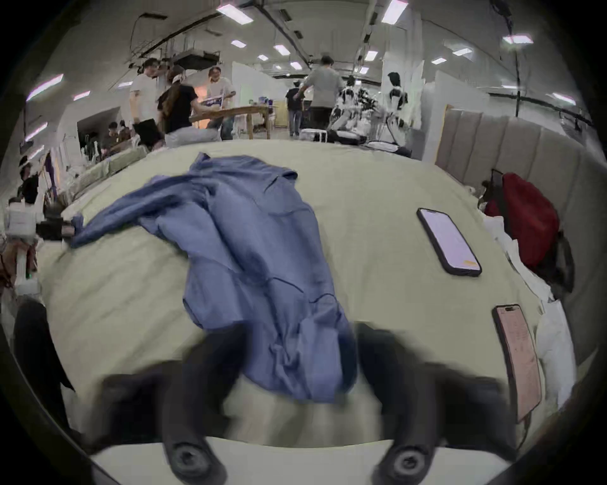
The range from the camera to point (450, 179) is 55.4 cm.
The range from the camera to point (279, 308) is 13.5 cm.
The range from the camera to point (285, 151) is 63.3 cm.
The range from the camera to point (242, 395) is 9.0 cm.
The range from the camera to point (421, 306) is 15.1 cm.
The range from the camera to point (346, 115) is 282.1 cm.
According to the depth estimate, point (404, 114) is 204.2 cm from the camera.
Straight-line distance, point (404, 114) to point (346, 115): 117.8 cm.
